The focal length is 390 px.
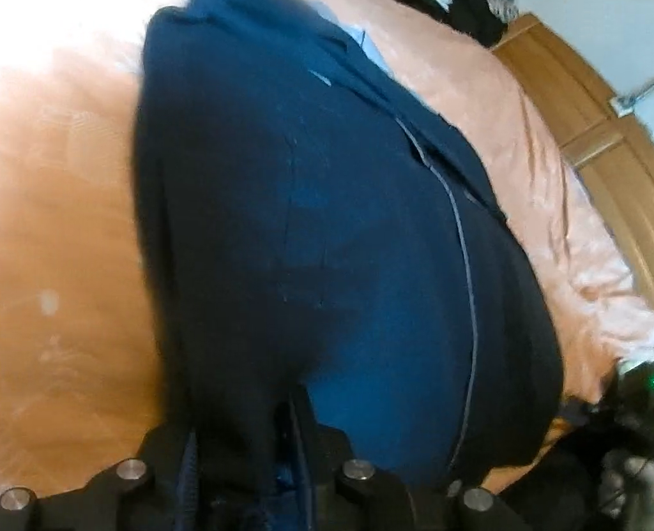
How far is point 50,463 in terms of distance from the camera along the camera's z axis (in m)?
0.075

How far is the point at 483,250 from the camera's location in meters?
0.317

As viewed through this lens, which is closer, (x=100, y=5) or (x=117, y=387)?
(x=117, y=387)

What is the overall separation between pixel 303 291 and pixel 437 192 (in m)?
0.188

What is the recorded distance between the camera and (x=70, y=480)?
7.7 centimetres

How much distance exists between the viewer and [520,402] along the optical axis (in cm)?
30.2

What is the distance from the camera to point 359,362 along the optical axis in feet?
0.556

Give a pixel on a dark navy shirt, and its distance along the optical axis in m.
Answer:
[339, 228], 0.196 m

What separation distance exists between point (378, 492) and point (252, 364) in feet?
0.216

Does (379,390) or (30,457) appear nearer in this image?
(30,457)

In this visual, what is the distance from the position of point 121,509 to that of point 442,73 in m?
1.051

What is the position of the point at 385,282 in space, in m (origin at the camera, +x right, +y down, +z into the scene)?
(0.030, 0.008, 0.202)

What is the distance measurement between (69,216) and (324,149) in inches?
5.95

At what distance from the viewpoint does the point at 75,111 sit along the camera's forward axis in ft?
0.408

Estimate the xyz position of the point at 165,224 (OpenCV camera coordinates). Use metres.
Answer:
(-0.056, -0.015, 0.130)

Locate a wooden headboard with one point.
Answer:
(640, 177)

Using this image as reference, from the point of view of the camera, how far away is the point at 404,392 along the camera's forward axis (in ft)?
0.610

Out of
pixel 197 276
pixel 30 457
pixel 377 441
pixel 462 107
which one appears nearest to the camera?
pixel 30 457

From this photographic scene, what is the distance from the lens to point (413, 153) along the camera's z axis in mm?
340
